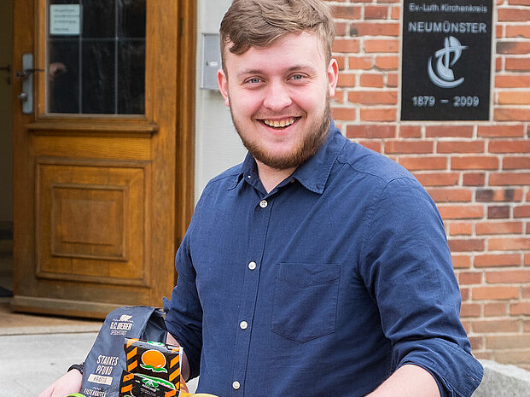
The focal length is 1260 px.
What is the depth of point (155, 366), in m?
2.199
